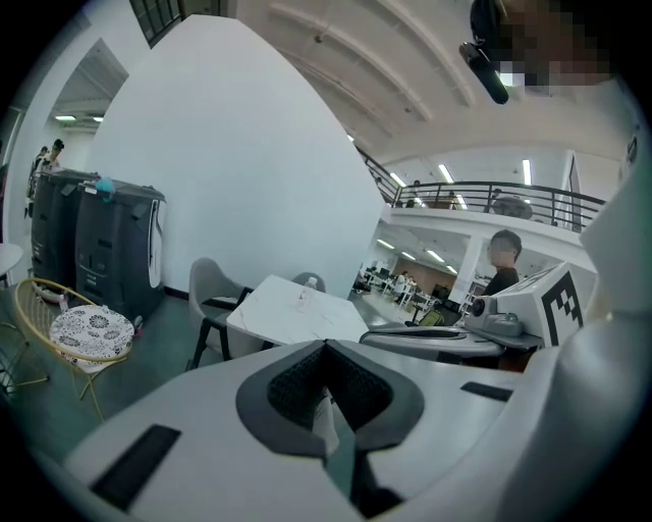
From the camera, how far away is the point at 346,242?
2.136 m

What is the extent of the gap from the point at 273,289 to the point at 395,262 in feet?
21.162

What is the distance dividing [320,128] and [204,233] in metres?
1.764

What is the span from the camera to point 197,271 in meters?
0.707

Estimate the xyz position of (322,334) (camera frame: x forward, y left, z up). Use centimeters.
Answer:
(66.2, 1.2, -32.9)

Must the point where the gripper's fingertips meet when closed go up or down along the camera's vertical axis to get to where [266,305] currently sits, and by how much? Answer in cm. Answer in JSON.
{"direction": "down", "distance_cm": 15.8}

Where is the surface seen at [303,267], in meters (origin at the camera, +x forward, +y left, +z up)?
(1.940, 0.280, -0.063)

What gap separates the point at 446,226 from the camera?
285.2 centimetres

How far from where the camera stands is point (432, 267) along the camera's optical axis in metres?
5.878

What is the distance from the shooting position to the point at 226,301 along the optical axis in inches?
64.22

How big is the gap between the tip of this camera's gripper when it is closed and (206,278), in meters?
1.005

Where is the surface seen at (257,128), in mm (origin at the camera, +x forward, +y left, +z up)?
(1215, 699, 1381)

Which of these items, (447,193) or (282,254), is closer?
(282,254)

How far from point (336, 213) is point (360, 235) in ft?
1.672

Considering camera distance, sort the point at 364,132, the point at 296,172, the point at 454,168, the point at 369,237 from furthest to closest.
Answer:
the point at 364,132
the point at 454,168
the point at 369,237
the point at 296,172

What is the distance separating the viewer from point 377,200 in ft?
7.189

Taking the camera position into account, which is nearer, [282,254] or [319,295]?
[319,295]

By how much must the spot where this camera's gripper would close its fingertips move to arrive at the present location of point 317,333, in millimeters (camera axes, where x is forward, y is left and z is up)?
(547, 43, -268)

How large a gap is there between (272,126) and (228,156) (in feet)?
1.846

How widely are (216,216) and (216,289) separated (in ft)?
2.739

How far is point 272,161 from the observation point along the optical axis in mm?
1403

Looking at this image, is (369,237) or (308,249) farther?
(369,237)

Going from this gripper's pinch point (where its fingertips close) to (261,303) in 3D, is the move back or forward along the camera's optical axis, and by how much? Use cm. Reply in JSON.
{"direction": "forward", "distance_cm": 60.8}

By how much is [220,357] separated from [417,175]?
7.376 meters

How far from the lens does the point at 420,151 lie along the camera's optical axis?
3788 millimetres

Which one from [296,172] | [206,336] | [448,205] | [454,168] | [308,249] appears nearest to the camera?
[206,336]

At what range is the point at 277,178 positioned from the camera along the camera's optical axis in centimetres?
148.7
